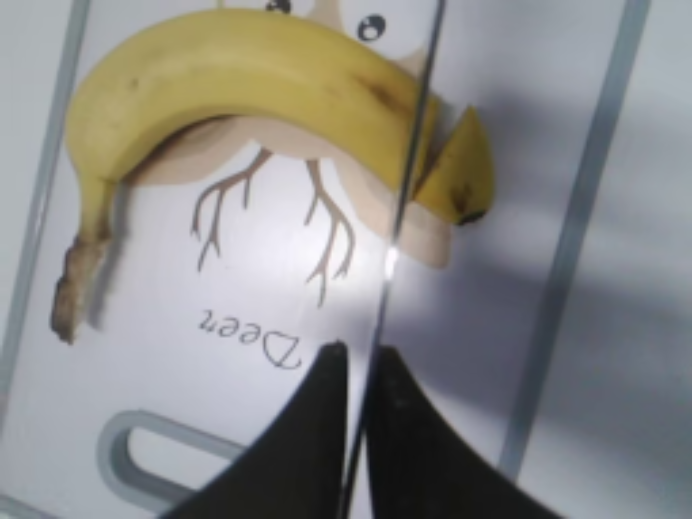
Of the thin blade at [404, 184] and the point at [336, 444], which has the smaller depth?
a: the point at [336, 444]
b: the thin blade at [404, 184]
a
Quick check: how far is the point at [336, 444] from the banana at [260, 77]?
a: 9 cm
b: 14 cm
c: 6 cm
b
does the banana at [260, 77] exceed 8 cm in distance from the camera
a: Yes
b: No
a
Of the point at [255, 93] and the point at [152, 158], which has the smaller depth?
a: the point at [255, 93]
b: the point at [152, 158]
a
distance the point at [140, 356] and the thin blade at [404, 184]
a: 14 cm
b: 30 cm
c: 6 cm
a
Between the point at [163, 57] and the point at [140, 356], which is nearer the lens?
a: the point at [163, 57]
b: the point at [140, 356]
a
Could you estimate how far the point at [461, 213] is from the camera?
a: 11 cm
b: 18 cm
b
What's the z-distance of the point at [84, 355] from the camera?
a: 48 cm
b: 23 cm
b
